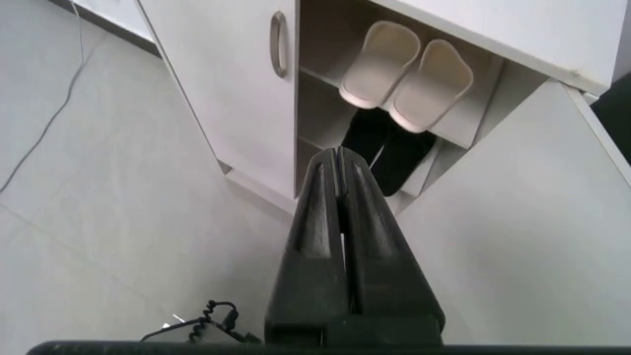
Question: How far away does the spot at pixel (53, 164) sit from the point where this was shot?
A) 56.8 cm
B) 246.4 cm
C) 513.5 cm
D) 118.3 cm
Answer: D

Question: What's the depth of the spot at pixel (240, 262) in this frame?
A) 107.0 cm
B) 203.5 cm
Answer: A

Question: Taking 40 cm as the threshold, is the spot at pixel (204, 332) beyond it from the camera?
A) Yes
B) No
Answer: A

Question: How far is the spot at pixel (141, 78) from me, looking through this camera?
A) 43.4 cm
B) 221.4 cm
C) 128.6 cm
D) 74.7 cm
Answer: C

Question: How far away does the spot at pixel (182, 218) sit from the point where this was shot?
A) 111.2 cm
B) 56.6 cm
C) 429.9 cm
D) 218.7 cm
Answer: A

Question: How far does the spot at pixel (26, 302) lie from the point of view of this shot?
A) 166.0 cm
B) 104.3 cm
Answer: B

